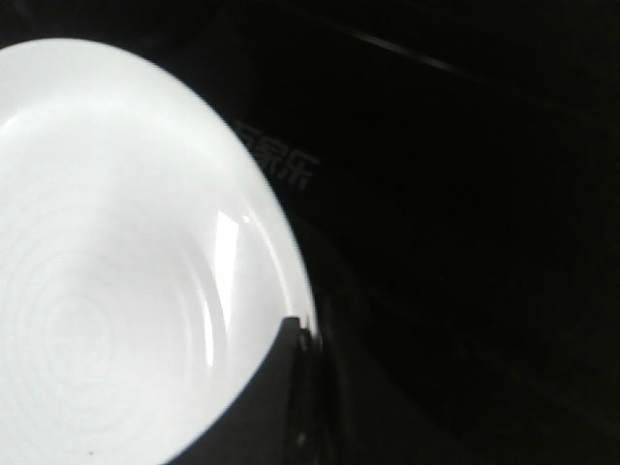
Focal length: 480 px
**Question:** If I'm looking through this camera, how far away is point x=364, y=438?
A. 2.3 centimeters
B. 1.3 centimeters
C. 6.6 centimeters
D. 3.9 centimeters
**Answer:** C. 6.6 centimeters

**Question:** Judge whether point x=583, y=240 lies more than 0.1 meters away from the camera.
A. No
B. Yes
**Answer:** B. Yes

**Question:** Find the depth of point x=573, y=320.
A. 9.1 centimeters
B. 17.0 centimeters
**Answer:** B. 17.0 centimeters

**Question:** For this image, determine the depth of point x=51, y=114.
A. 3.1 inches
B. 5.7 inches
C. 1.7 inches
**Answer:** B. 5.7 inches

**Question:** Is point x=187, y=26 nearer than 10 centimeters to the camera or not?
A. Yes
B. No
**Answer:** B. No

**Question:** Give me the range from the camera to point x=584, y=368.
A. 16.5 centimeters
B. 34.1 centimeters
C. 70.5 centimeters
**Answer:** A. 16.5 centimeters

